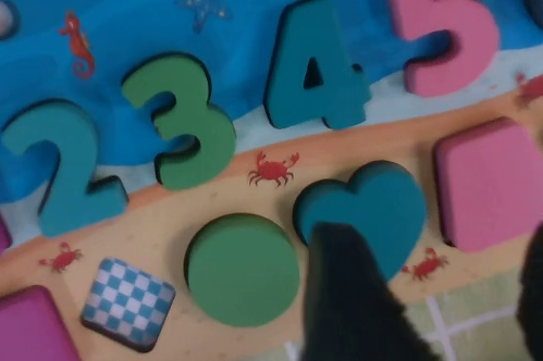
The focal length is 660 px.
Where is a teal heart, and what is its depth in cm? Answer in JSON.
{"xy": [380, 202], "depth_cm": 18.9}
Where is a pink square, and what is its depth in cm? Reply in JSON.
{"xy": [489, 181], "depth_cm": 19.1}
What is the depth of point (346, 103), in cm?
18.1
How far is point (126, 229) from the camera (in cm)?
19.8
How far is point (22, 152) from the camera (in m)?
0.185
